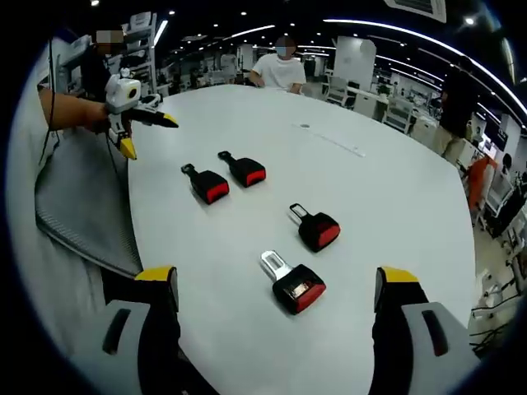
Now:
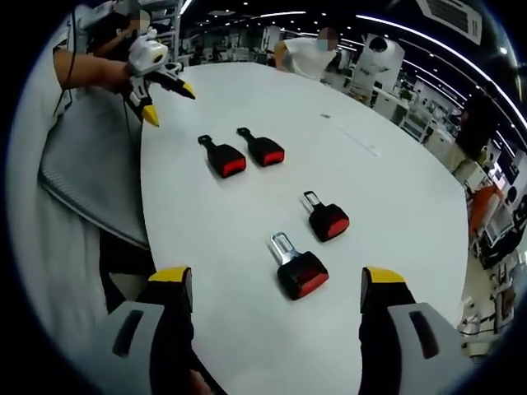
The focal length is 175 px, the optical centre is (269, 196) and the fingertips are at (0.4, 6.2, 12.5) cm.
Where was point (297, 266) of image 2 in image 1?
[292, 280]
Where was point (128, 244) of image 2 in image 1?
[128, 279]
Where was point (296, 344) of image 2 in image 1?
[302, 357]
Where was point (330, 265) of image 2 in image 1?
[325, 275]
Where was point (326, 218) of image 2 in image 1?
[315, 228]
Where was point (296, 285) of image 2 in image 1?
[293, 299]
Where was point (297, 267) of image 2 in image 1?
[292, 281]
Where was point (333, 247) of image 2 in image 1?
[327, 255]
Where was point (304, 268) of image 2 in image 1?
[299, 281]
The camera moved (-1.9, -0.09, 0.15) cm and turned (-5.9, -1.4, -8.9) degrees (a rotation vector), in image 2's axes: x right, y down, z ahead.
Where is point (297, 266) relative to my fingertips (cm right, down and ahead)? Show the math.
Same point in image 1: (292, 280)
Lens distortion: too large to triangulate
Depth: about 20.3 cm
Right of the camera: about 3.5 cm
Down from the camera: about 8.6 cm
Offset = (right, down, depth) - fingertips = (3.5, 8.6, 20.3) - (0.4, 6.2, 12.5) = (3.1, 2.4, 7.8) cm
Between the fingers? no
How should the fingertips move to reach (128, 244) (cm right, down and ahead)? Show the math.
Same point in image 1: (128, 279)
Lens distortion: too large to triangulate
Depth: about 17.9 cm
Right of the camera: about -19.8 cm
Down from the camera: about 6.8 cm
Offset = (right, down, depth) - fingertips = (-19.8, 6.8, 17.9) - (0.4, 6.2, 12.5) = (-20.2, 0.6, 5.4) cm
Between the fingers? no
